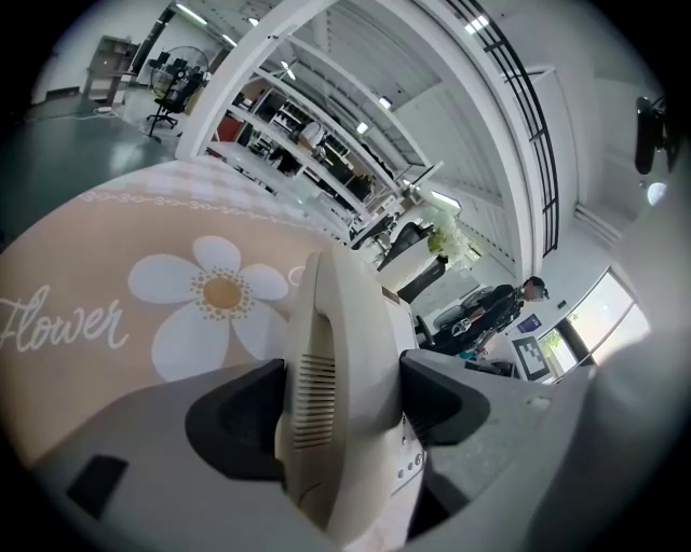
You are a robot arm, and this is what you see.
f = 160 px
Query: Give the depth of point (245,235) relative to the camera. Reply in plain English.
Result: I'd estimate 22.7cm.
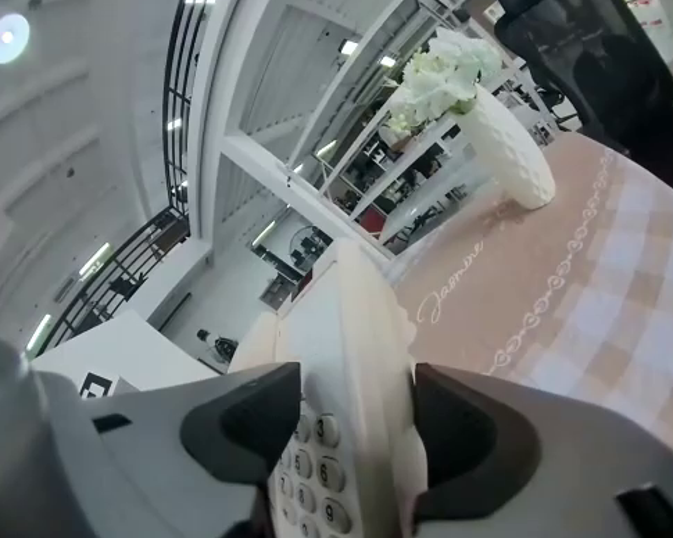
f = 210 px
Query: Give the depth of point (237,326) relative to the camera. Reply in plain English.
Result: I'd estimate 431.9cm.
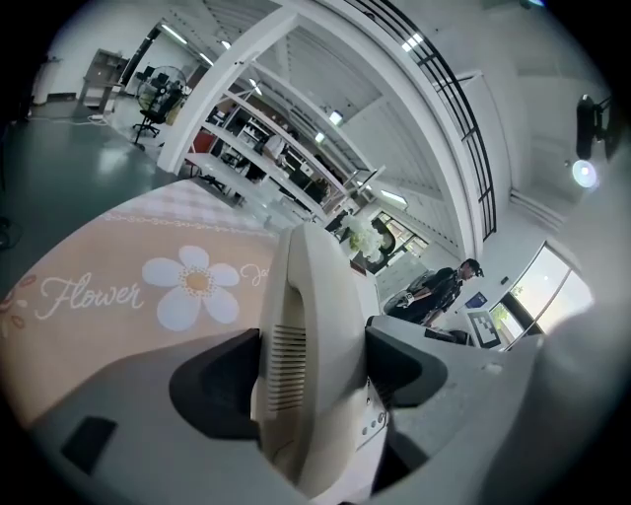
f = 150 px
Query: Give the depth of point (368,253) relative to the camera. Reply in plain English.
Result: I'd estimate 38.7cm.
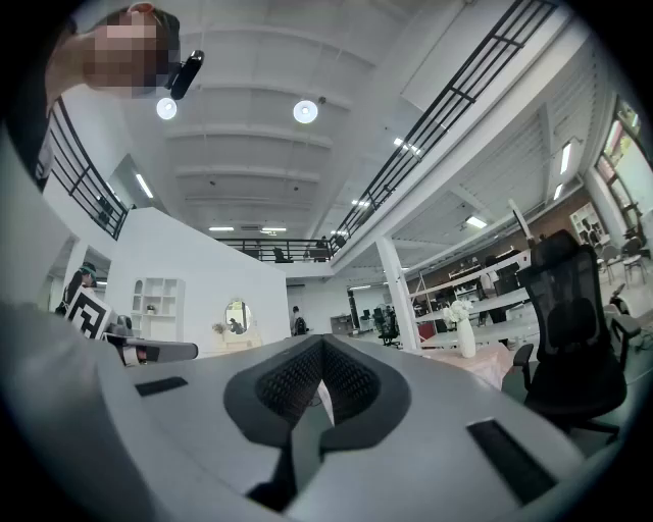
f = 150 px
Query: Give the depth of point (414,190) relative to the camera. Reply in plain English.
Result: I'd estimate 204.4cm.
